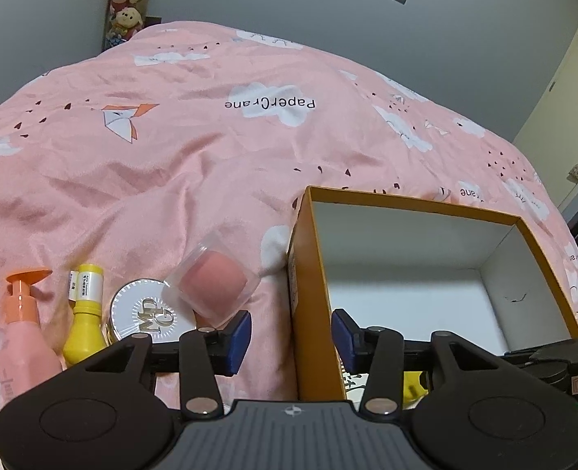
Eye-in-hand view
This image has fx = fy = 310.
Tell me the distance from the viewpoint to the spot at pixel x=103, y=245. ~22.7 cm
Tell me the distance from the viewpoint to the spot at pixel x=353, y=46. ~166.4 cm
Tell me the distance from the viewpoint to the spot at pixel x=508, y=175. ~82.4 cm
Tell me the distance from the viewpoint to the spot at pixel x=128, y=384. ~6.1 cm
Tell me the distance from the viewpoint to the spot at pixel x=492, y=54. ~154.0 cm
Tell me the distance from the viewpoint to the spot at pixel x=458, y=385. ~5.8 cm
